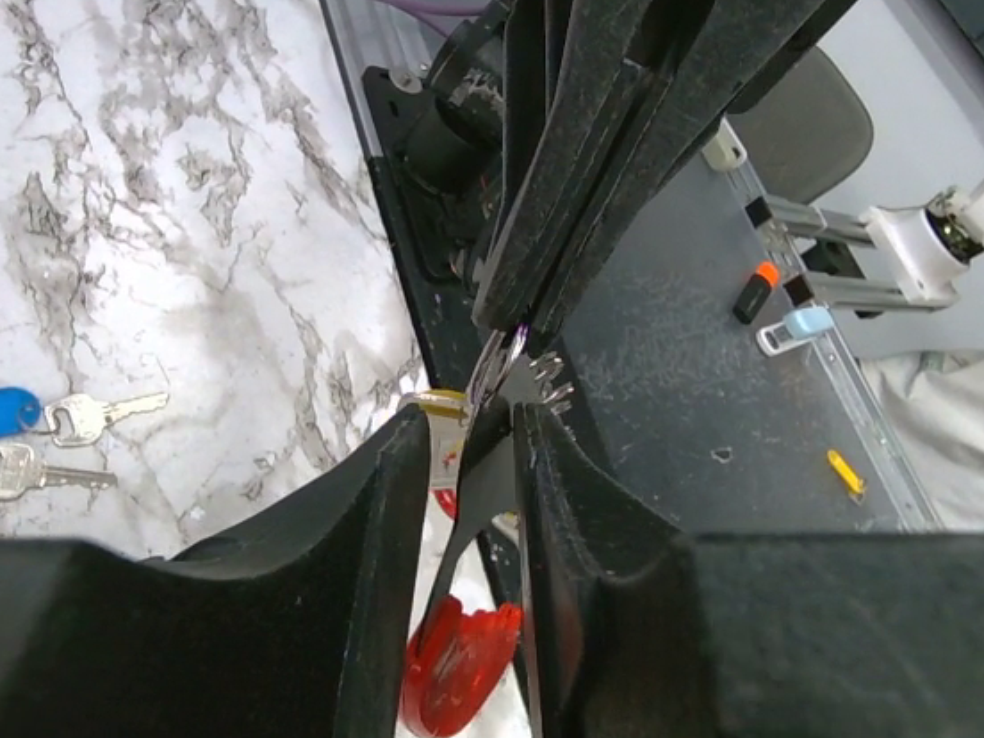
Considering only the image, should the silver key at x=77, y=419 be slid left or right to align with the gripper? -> right
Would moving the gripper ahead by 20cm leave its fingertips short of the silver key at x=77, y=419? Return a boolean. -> false
